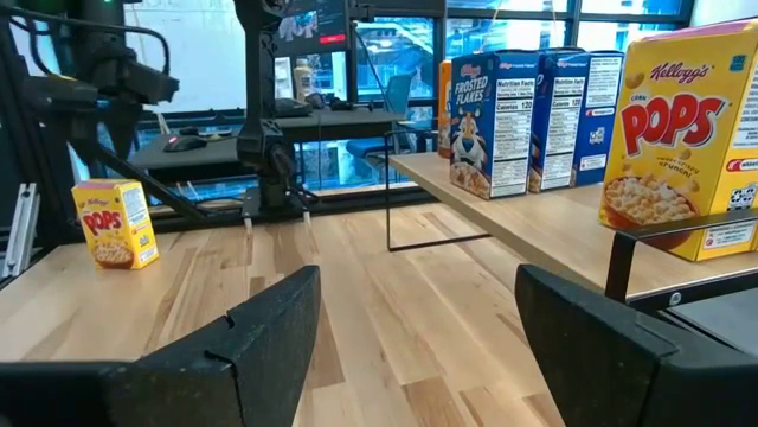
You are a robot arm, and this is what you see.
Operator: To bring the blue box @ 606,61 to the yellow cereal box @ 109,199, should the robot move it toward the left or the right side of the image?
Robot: left
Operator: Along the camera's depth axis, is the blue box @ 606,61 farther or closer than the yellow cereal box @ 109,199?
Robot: closer
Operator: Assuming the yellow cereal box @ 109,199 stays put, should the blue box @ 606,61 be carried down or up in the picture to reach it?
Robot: down
